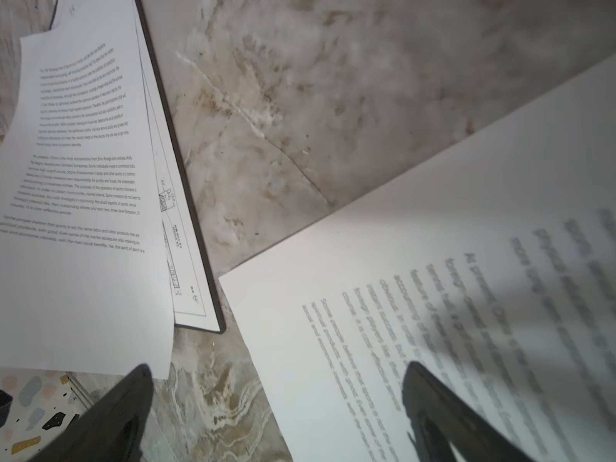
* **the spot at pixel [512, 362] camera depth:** 0.10 meters
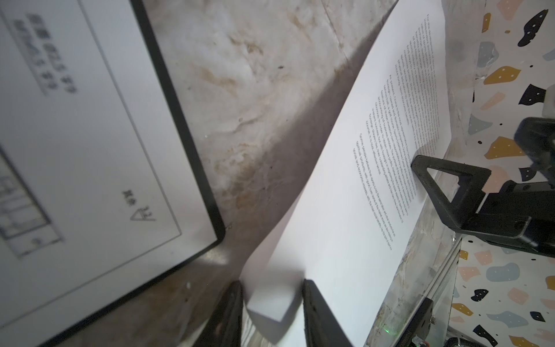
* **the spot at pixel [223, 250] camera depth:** 0.09 meters
